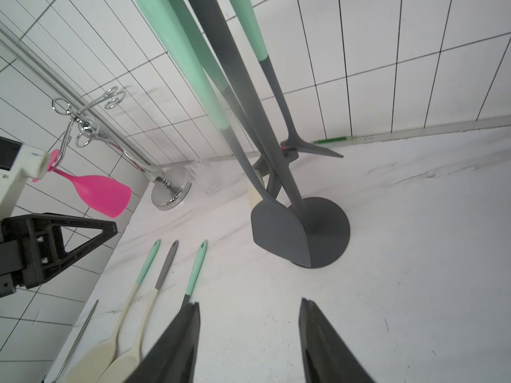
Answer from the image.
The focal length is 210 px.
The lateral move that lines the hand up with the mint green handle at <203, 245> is 11.0 cm left.
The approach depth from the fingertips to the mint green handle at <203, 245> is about 34.9 cm.
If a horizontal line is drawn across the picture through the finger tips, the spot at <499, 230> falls above it.
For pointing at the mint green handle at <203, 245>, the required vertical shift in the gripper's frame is down.
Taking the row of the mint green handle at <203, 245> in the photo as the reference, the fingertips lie below it.
